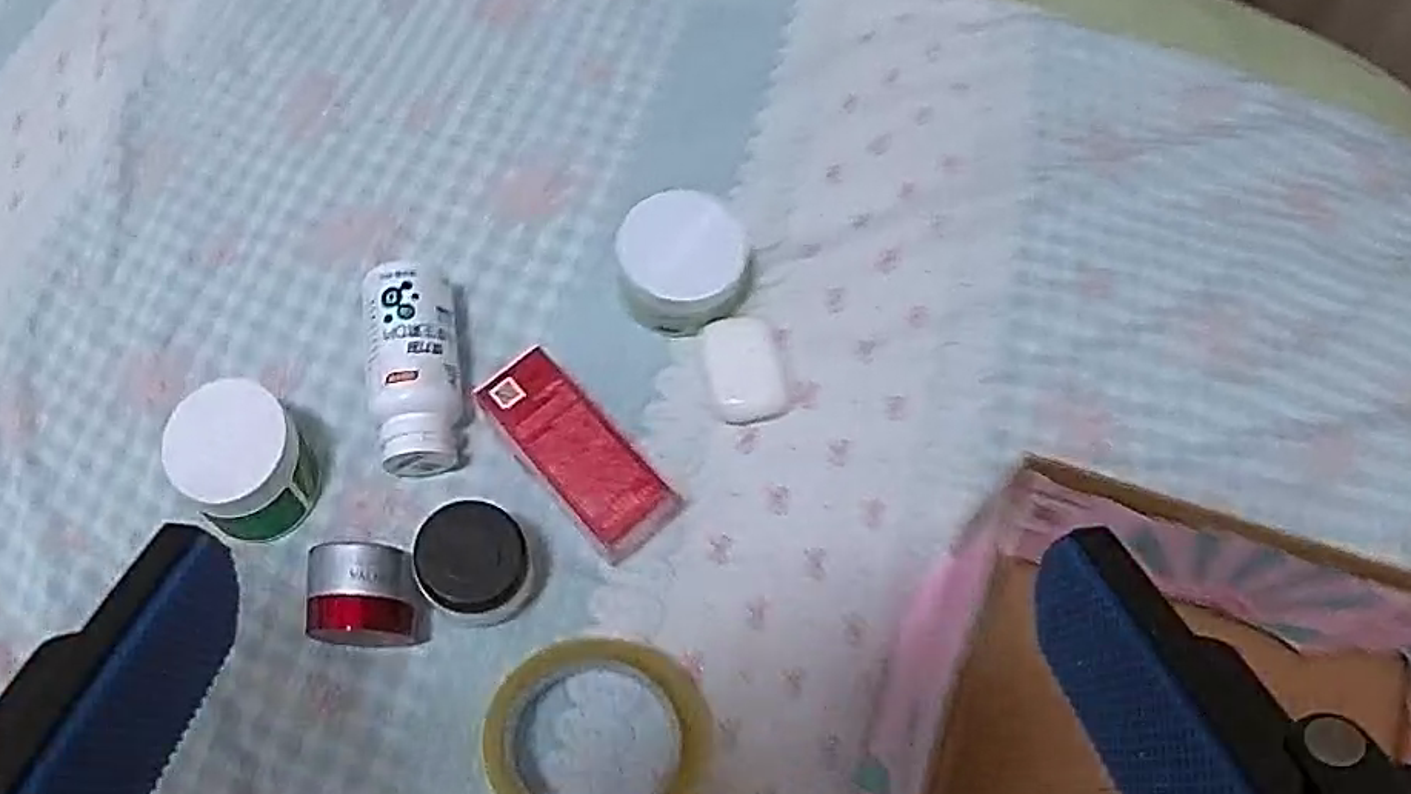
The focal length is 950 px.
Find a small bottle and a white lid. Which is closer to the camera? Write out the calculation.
Small bottle: at (411, 317), depth ≈ 45.8 cm
White lid: at (231, 442), depth ≈ 41.4 cm
Depths: 41.4 < 45.8
Answer: white lid
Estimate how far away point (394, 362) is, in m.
0.446
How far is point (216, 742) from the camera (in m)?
0.379
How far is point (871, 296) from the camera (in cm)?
50.4
